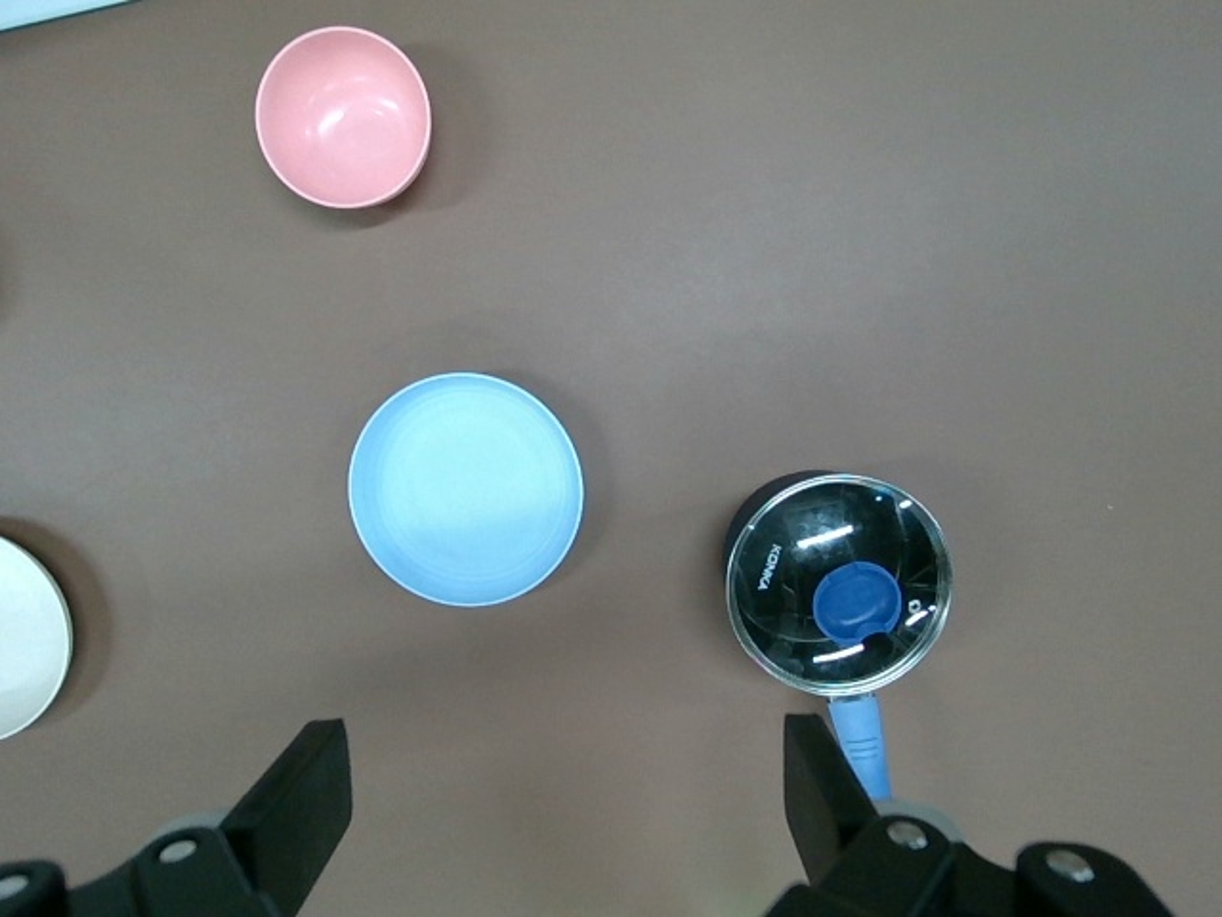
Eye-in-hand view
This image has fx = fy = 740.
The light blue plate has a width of 199 millimetres.
